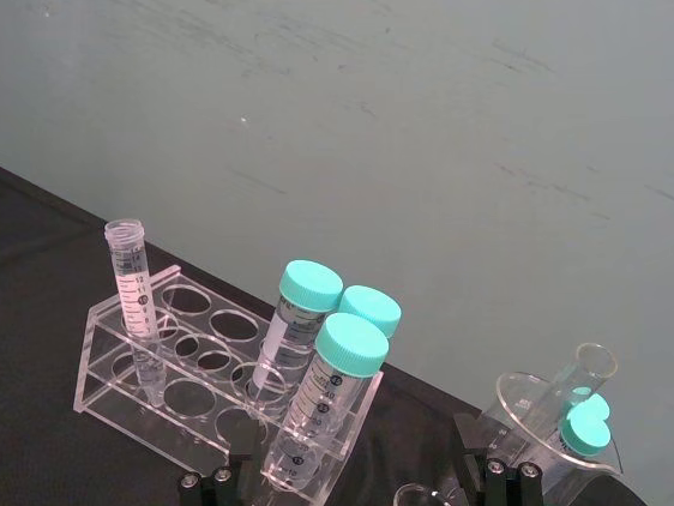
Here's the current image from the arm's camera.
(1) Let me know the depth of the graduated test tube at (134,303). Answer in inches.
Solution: Around 9.7 in.
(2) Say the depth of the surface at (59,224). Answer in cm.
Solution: 44.1 cm from the camera.
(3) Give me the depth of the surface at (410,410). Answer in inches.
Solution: It's roughly 14.5 in from the lens.
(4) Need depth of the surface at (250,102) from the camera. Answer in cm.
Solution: 75.6 cm, roughly.
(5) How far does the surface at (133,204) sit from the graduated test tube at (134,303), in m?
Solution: It comes to 0.702 m.
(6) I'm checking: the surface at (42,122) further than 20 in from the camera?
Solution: Yes.
